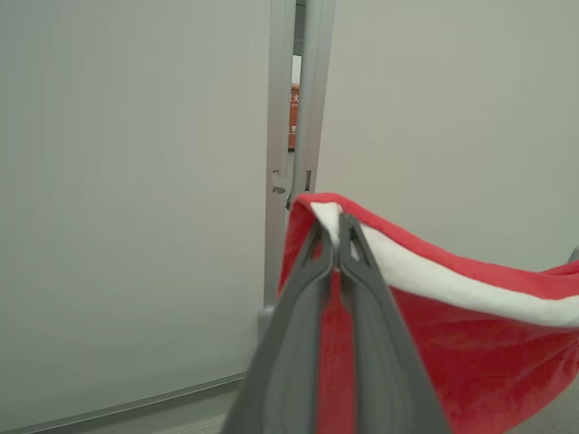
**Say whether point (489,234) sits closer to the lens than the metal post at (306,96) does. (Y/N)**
N

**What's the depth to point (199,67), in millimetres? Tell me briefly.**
Seen from the camera, point (199,67) lies at a depth of 364 millimetres.

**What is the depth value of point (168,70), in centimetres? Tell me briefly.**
From the lens, point (168,70) is about 35.8 centimetres away.

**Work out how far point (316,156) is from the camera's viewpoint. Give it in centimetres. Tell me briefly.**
From where the picture was taken, point (316,156) is about 45.0 centimetres away.

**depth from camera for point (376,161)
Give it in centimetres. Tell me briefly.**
From the lens, point (376,161) is about 47.5 centimetres away.

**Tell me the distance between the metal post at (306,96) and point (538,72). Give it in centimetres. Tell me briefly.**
The segment joining the metal post at (306,96) and point (538,72) has a length of 45.4 centimetres.

